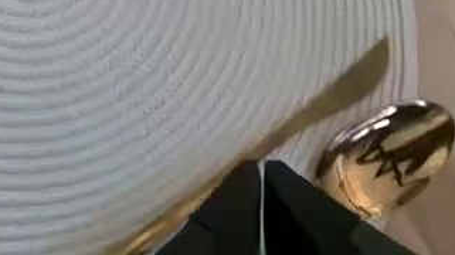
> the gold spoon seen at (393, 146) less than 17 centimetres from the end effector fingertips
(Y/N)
Y.
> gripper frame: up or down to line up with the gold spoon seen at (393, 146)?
Down.
